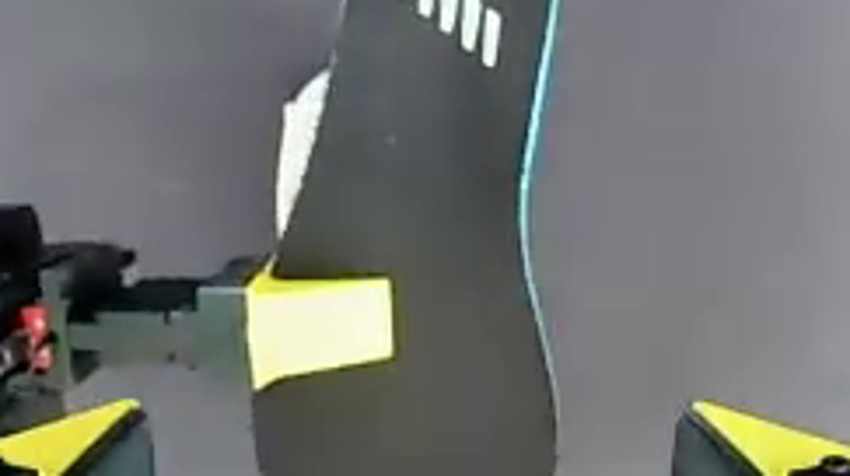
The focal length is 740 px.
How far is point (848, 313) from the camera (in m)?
0.427
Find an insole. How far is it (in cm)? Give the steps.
Location: (414, 229)
Endpoints: (282, 223), (527, 227)
Size in the image = √((527 − 282)² + (227 − 223)²) = 245 px
True size ≈ 6.6 cm
Distance = focal length × true size / size in the image = 740 × 6.6 / 245 = 19.9 cm
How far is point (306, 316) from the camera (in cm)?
18.4
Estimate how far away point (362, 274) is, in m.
0.197
